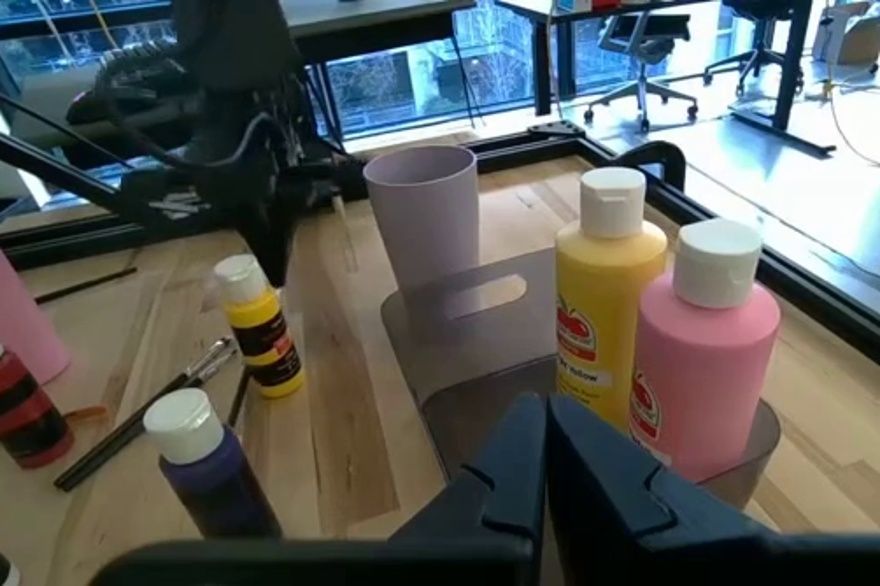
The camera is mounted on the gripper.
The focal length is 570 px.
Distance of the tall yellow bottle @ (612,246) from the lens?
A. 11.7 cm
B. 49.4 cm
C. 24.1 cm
C.
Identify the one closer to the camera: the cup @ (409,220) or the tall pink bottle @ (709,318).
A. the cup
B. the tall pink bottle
B.
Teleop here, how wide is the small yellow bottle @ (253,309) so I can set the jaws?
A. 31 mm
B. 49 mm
A.
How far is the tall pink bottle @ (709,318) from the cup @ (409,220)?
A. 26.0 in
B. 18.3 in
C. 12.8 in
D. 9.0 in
D.
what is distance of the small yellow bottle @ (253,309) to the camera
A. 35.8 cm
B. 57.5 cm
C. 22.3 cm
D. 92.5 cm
A.
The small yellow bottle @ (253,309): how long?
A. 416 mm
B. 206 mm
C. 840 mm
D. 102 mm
D.
